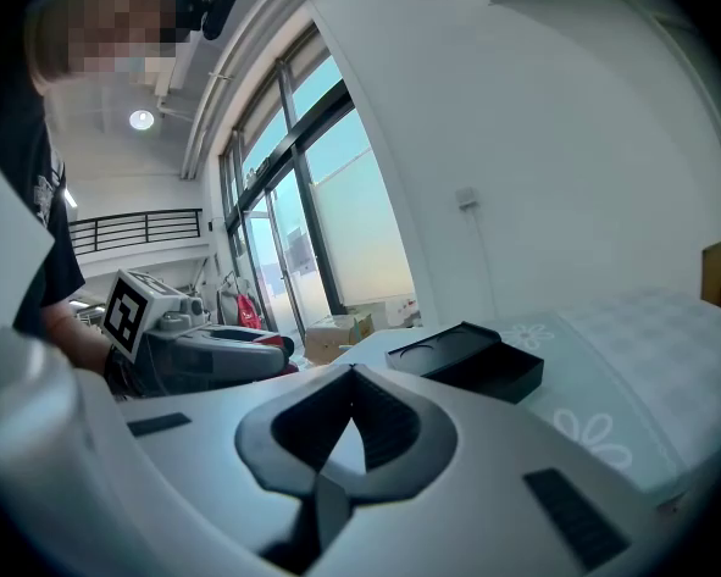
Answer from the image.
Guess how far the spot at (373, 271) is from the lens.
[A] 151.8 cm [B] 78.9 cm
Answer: A
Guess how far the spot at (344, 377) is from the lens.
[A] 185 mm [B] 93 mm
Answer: B
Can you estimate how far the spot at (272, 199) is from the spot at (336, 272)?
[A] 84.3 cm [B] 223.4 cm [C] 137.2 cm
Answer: C
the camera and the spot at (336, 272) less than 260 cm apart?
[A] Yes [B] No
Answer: A
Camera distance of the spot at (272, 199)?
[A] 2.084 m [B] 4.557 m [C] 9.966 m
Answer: A
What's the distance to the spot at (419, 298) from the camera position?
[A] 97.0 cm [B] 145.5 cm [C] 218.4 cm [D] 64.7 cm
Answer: A
